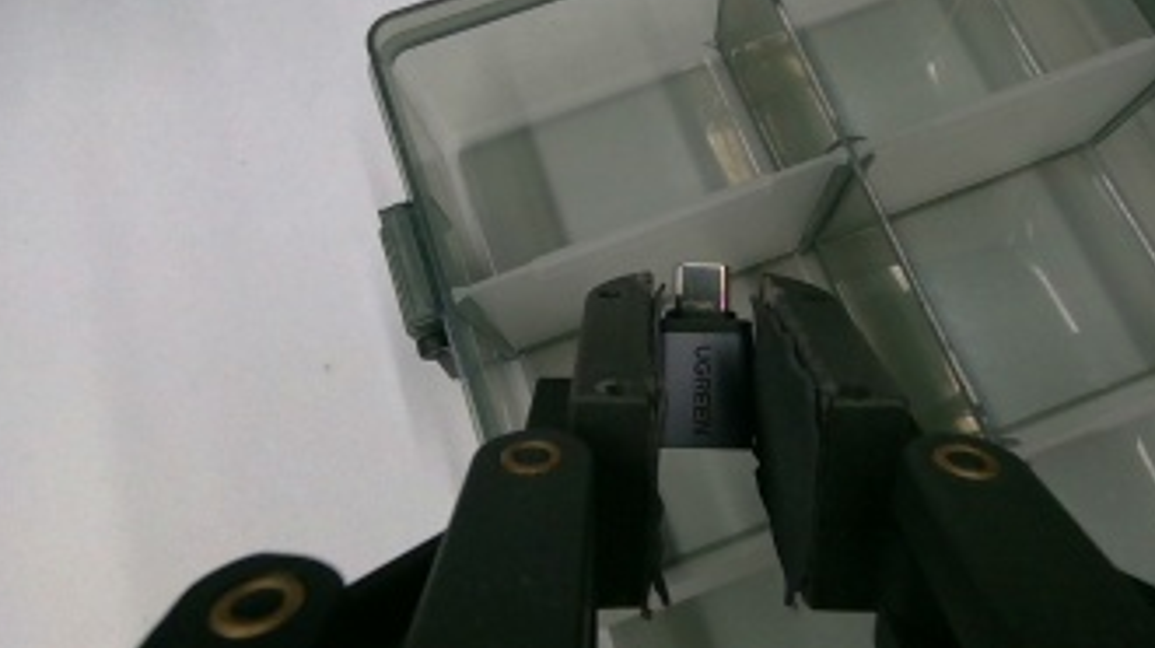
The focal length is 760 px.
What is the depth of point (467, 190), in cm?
16.0
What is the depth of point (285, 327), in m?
0.15
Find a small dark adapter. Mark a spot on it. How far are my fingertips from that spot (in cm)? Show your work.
Where the fingertips would meet: pixel (689, 324), depth: about 11.2 cm
Small dark adapter: pixel (705, 334), depth: about 10.1 cm
Forward = object depth - fingertip depth = 10.1 - 11.2 = -1.1 cm
Right of the fingertips: about 0.1 cm
Down from the fingertips: about 0.1 cm
Total distance = sqrt(forward^2 + right^2 + down^2) = sqrt((-1.1)^2 + 0.1^2 + 0.1^2) = 1.1 cm
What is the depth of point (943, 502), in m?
0.06
